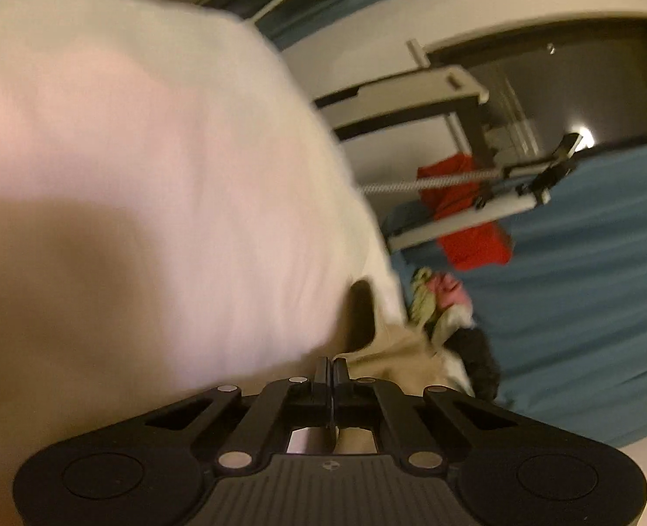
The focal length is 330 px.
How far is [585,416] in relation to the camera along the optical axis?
46.13 inches

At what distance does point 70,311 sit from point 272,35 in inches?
56.71

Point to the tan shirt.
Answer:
[398, 354]

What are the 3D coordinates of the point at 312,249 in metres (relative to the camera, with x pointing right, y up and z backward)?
(-0.008, 0.009, -0.232)

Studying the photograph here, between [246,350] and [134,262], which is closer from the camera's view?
[134,262]

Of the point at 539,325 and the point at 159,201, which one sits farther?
the point at 539,325

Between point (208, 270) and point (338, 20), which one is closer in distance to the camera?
point (208, 270)

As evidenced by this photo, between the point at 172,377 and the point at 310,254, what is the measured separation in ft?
0.46

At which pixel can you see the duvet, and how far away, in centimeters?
(154, 201), 12.8 centimeters

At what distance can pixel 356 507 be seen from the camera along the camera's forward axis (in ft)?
0.15

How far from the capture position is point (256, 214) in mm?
190

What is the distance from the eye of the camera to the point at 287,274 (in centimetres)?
19.6

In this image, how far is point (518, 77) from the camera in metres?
1.11

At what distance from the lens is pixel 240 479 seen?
53 mm

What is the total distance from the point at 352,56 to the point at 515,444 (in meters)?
1.47

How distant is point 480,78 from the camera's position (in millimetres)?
1174

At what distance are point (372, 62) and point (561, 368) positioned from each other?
1.62 metres

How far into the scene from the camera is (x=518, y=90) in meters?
1.13

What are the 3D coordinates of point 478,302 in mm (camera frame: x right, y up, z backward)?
(660, -158, -1273)
